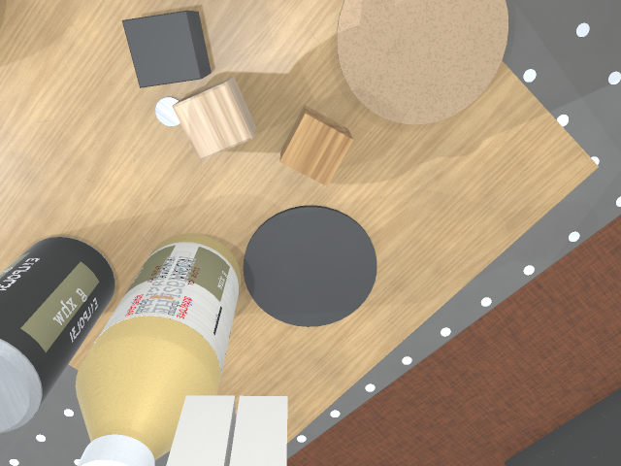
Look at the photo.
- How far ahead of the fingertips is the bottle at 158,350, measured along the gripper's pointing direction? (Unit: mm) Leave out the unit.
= 116
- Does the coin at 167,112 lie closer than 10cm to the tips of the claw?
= No.
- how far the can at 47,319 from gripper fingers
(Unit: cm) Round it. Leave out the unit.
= 22
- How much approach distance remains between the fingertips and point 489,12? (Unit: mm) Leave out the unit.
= 244
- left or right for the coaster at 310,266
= right
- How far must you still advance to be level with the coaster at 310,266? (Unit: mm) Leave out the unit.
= 242
